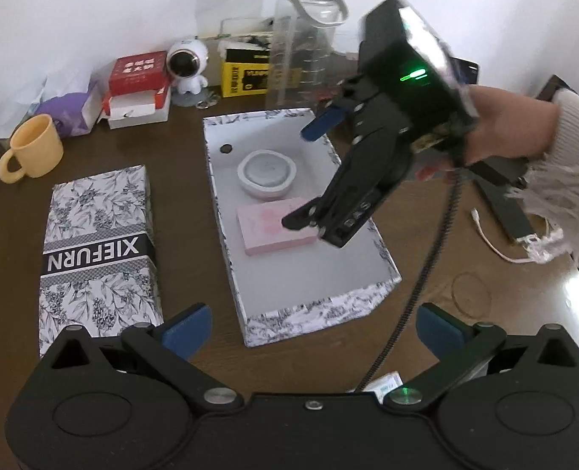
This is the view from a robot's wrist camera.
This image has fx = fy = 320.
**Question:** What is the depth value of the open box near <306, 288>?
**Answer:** 37.6 cm from the camera.

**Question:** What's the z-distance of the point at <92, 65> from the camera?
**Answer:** Somewhere near 47.1 cm.

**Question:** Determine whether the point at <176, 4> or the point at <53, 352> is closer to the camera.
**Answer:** The point at <53, 352>, by the look of it.

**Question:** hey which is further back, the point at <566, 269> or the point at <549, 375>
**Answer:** That's the point at <566, 269>.

